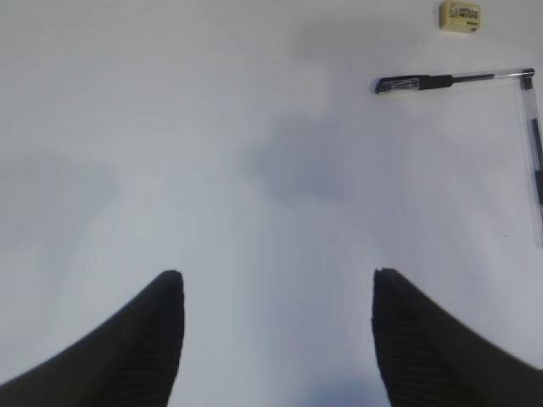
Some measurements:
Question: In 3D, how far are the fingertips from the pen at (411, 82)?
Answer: approx 28.4 cm

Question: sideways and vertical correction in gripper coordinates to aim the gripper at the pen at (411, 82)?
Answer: right by 11.3 cm / up by 3.0 cm

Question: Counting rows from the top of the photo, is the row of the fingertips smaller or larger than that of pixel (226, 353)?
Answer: smaller

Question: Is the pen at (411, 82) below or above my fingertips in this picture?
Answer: above

